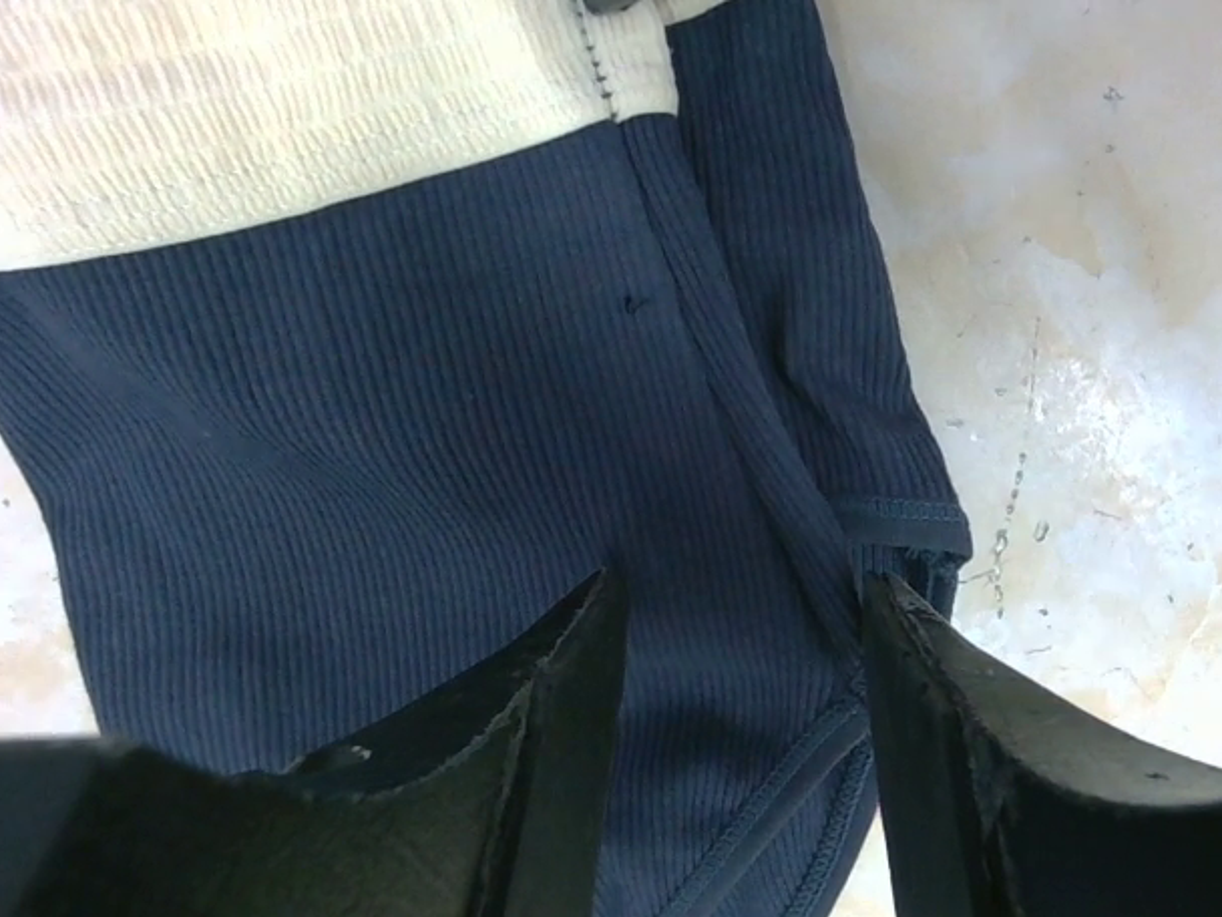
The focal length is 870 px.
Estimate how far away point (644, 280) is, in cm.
14.2
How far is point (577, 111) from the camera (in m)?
0.14
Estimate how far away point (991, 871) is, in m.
0.07
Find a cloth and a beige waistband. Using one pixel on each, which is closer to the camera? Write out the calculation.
Cloth: at (529, 371), depth ≈ 14.2 cm
Beige waistband: at (103, 125), depth ≈ 11.8 cm
Comparison: 11.8 < 14.2
Closer: beige waistband
